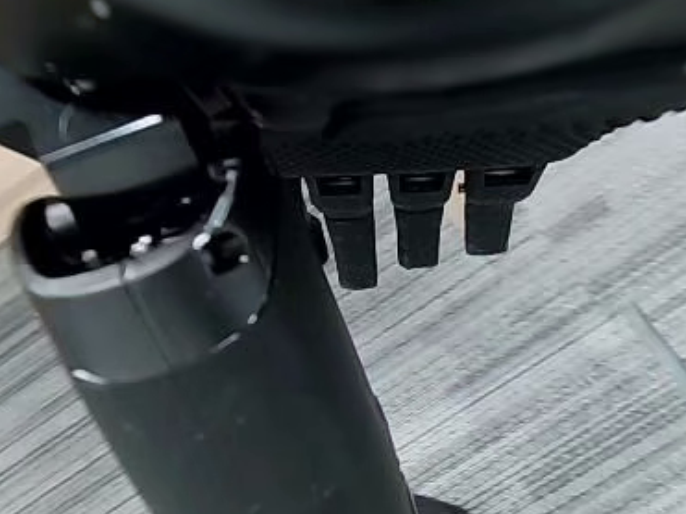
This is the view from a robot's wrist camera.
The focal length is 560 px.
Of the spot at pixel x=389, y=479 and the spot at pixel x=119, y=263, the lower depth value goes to the spot at pixel x=119, y=263.
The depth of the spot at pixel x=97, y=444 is 61.7 centimeters.
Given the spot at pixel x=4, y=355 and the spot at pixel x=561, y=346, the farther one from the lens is the spot at pixel x=4, y=355.
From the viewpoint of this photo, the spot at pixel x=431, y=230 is 14.8 centimeters away.
